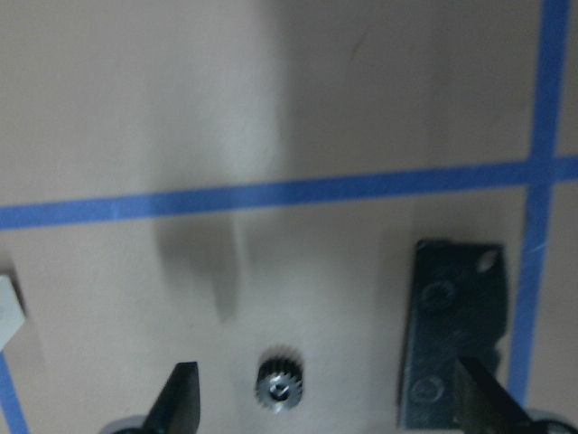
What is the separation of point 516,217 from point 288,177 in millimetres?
98

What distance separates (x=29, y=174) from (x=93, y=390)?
10.6 cm

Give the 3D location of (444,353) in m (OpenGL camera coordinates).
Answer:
(0.066, -0.060, -0.183)

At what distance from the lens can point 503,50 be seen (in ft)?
0.53

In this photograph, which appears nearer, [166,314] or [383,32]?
[383,32]

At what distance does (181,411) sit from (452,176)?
0.13m

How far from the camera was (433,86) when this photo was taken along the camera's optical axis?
165 millimetres

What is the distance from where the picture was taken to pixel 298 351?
0.20 metres

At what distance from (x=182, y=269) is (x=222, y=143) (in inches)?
2.32

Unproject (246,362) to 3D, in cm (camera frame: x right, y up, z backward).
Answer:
(-2.2, -6.9, -19.7)

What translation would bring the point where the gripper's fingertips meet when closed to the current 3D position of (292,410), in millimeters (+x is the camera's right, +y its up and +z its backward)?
(-12, -36, -42)

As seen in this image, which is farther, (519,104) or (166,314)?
(166,314)

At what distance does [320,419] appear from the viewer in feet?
0.67

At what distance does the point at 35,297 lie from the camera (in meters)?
0.19

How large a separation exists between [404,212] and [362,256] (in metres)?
0.03

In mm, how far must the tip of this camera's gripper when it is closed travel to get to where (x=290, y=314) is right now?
35

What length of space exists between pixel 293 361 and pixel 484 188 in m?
0.11

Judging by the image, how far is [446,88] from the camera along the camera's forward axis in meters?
0.17

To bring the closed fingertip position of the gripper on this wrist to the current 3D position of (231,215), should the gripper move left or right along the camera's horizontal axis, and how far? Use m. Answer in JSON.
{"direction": "left", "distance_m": 0.038}

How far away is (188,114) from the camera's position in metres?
0.17

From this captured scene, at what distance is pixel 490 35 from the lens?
15.9 cm

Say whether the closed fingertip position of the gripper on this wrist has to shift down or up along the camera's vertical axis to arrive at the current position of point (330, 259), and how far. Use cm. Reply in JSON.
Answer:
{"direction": "up", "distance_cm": 3.9}

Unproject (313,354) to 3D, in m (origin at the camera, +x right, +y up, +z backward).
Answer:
(0.010, -0.065, -0.195)

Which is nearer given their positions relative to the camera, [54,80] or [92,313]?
[54,80]

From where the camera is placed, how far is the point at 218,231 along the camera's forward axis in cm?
18.1
